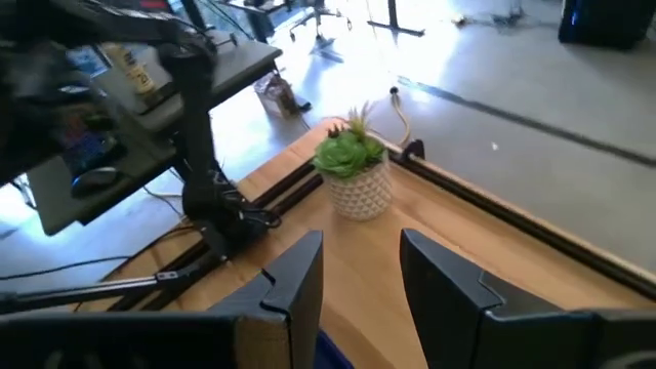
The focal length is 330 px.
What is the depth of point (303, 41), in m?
3.60
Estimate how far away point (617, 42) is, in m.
2.22
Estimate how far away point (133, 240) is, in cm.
202.7
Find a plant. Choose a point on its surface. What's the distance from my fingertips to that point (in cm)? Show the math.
Where the fingertips would meet: pixel (366, 242), depth ≈ 10.9 cm
Plant: pixel (350, 152), depth ≈ 59.6 cm
Forward = object depth - fingertip depth = 59.6 - 10.9 = 48.7 cm
Right of the fingertips ≈ 1.9 cm
Down from the fingertips ≈ -7.8 cm
Total distance = √(forward² + right² + down²) = √(48.7² + 1.9² + (-7.8)²) = 49.4 cm
